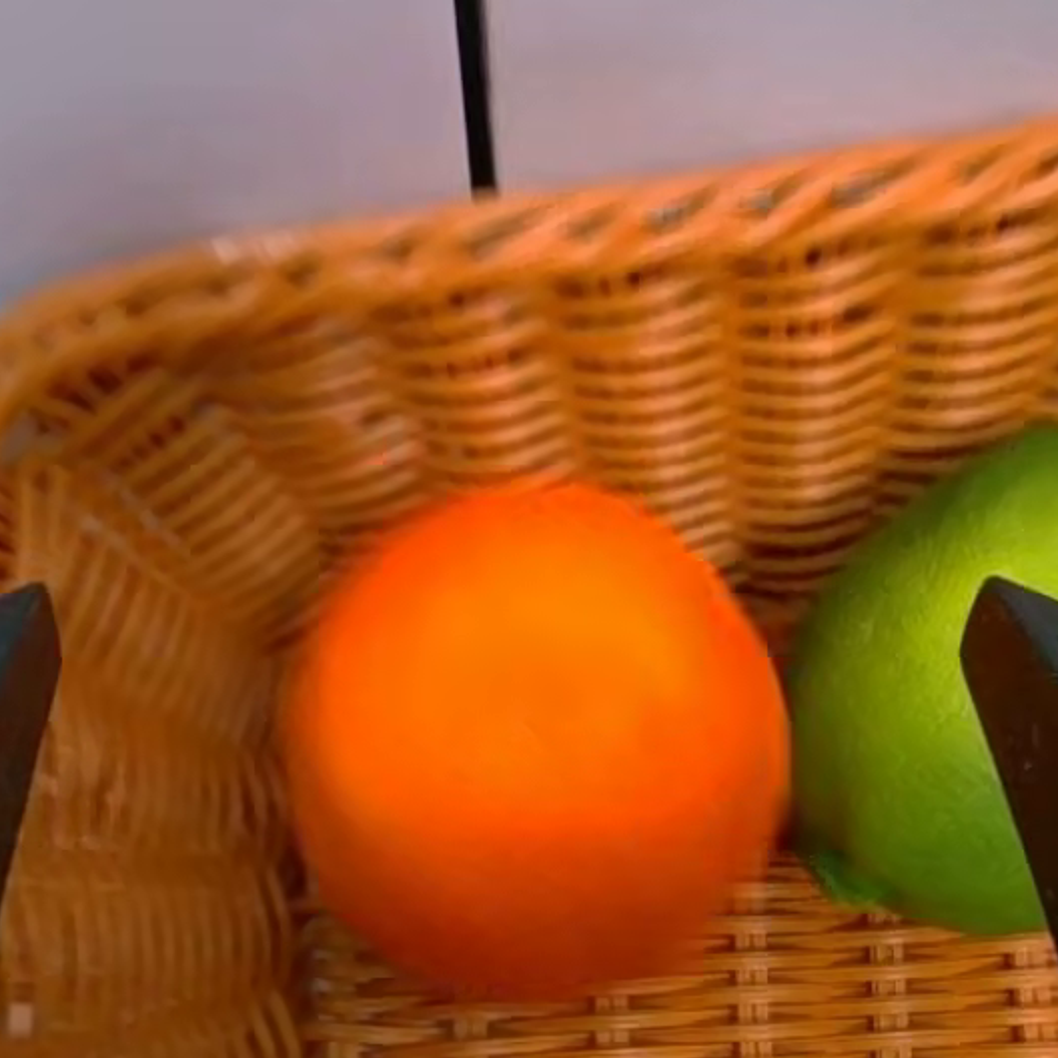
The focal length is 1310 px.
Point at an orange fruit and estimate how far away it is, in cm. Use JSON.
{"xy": [538, 750], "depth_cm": 16.1}
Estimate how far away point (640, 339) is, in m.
0.19
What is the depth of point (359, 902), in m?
0.17
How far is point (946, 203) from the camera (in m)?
0.17
